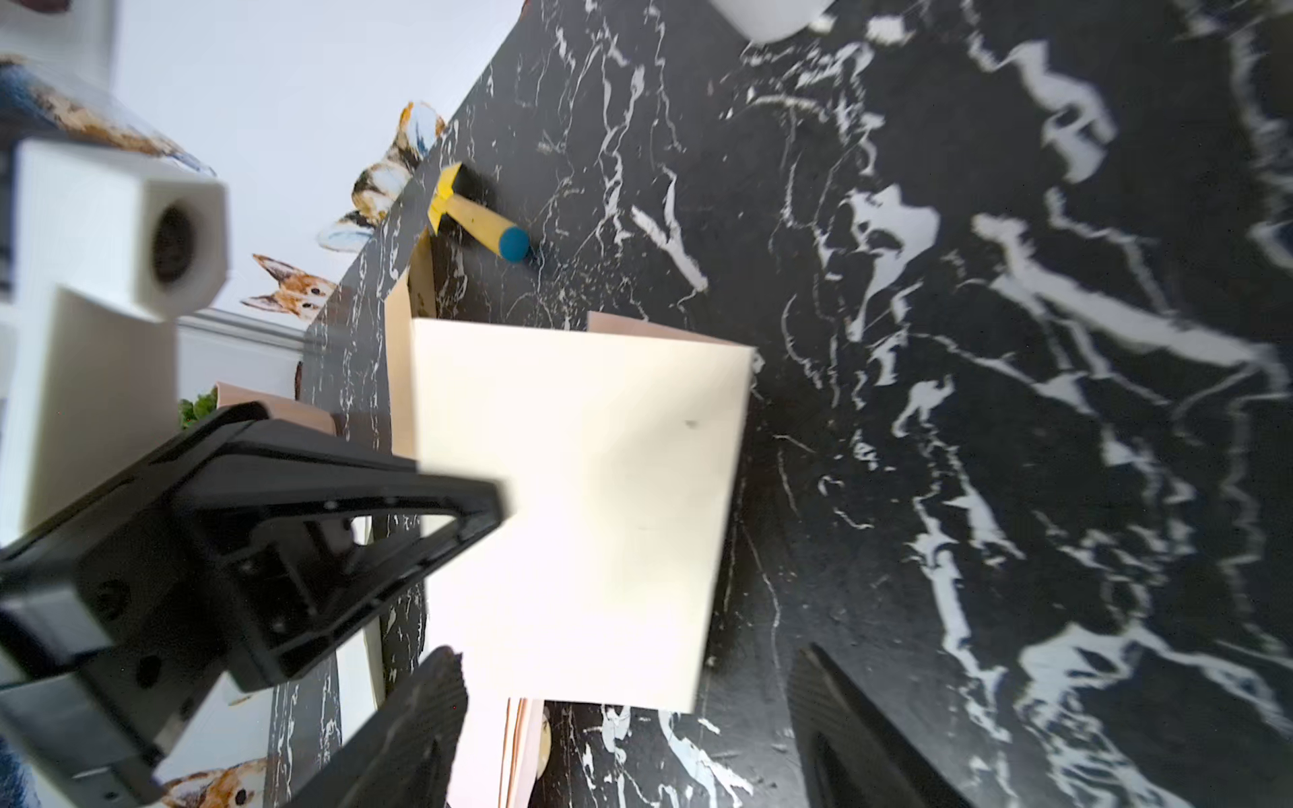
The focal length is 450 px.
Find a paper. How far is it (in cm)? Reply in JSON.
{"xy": [603, 422], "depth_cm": 14.6}
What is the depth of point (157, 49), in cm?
42.3
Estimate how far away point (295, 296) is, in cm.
74.0
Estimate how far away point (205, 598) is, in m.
0.126
